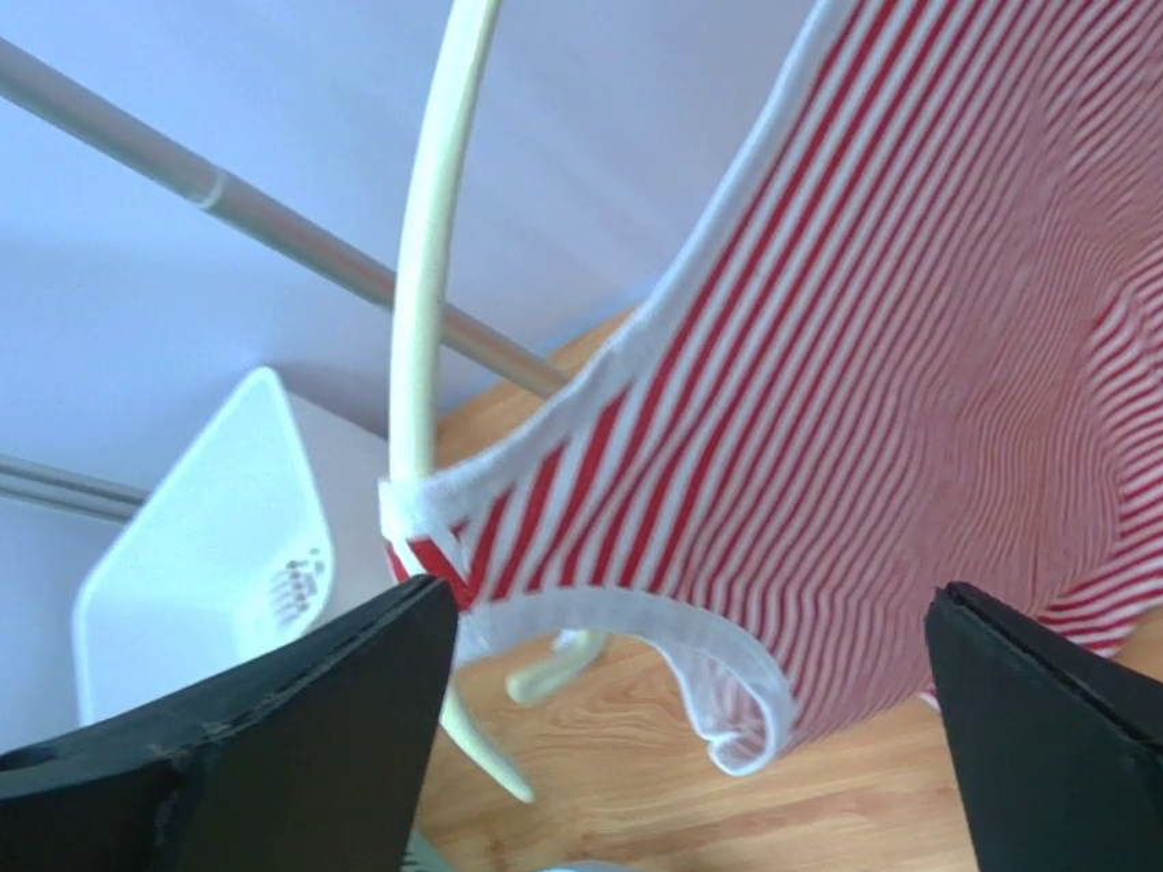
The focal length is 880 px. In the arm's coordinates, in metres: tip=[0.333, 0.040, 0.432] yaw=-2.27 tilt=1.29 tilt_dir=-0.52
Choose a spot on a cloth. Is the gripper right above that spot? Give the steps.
Cloth: pixel (927, 391)
Where the gripper would land: (1112, 745)
Error right in the image ≈ 0.005 m (measured in the arm's xy plane; from this camera angle, the point appears left of the landing spot)
Error up in the image ≈ 0.092 m
Image right, in the arm's axes = (cos(yaw), sin(yaw)) = (cos(-2.27), sin(-2.27)) = (-0.644, -0.765)
Image up, in the arm's axes = (-sin(yaw), cos(yaw)) = (0.765, -0.644)
Move = error right × image right + error up × image up = 0.005 × (-0.644, -0.765) + 0.092 × (0.765, -0.644) = (0.067, -0.063) m
Target = tip + move = (0.333, 0.040) + (0.067, -0.063) = (0.400, -0.023) m
Length of the move = √(0.067² + (-0.063)²) = 0.092 m
Lined up (within 0.02 m)? 0.092 ≥ 0.02, so no
